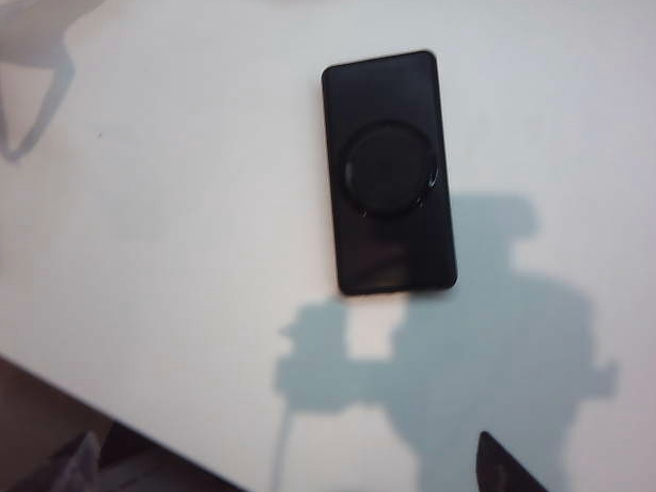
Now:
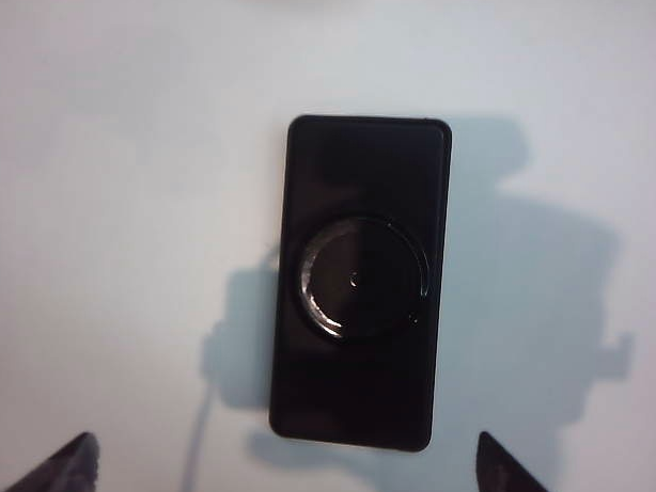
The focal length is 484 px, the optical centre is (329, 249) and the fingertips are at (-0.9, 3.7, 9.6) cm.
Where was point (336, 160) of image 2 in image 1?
[357, 91]
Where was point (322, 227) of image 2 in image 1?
[354, 138]
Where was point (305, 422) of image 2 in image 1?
[362, 278]
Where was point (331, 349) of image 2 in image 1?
[374, 223]
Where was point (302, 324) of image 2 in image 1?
[352, 209]
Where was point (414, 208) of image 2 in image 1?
[417, 112]
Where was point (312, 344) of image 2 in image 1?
[360, 222]
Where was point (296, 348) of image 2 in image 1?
[349, 227]
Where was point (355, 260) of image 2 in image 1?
[381, 156]
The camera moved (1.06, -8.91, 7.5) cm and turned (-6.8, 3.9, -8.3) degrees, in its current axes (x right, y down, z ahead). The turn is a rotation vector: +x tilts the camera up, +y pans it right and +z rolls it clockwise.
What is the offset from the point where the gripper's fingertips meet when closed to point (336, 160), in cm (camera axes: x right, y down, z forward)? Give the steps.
In image 1: (357, 91)
Lens distortion: small
Without the rotation = (357, 91) rotated by (6.8, -3.9, 8.3) degrees = (352, 29)
Disparity in y = 29 − 160 = -131 px
Pixels from centre = 29 − 249 = -220 px
Depth = (focal length × move down − pixels from centre × move ahead) ÷ disparity = (484 × (-8.91) − (-220) × 7.5) ÷ (-131) = (-4312.44 − (-1650)) ÷ (-131) = -2662.44 ÷ (-131) = 20.3 cm
Right of the camera = (x − centre x) × depth ÷ focal length = (336 − 329) × 20.3 ÷ 484 = 0.3 cm
Down from the camera = (y − centre y) × depth ÷ focal length = (160 − 249) × 20.3 ÷ 484 = -3.7 cm
From the fingertips = (right, down, depth) − fingertips = (0.3, -3.7, 20.3) − (-0.9, 3.7, 9.6) = (1.2, -7.4, 10.7) cm
If I closed now, would that point be between the fingertips? no
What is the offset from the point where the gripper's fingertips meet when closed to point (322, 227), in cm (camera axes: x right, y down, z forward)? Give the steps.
In image 1: (354, 138)
Lens distortion: small
Without the rotation = (354, 138) rotated by (6.8, -3.9, 8.3) degrees = (342, 79)
Disparity in y = 79 − 227 = -148 px
Pixels from centre = 79 − 249 = -170 px
Depth = (focal length × move down − pixels from centre × move ahead) ÷ disparity = (484 × (-8.91) − (-170) × 7.5) ÷ (-148) = (-4312.44 − (-1275)) ÷ (-148) = -3037.44 ÷ (-148) = 20.5 cm
Right of the camera = (x − centre x) × depth ÷ focal length = (322 − 329) × 20.5 ÷ 484 = -0.3 cm
Down from the camera = (y − centre y) × depth ÷ focal length = (227 − 249) × 20.5 ÷ 484 = -0.9 cm
From the fingertips = (right, down, depth) − fingertips = (-0.3, -0.9, 20.5) − (-0.9, 3.7, 9.6) = (0.6, -4.6, 10.9) cm
If I closed now, would that point be between the fingertips? no
